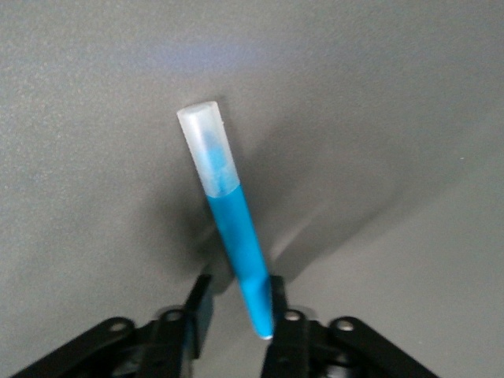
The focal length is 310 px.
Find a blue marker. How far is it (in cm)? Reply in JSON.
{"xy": [200, 120], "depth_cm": 11.0}
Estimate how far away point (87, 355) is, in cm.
9.5
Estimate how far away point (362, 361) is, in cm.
9.4
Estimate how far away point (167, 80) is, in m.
0.111
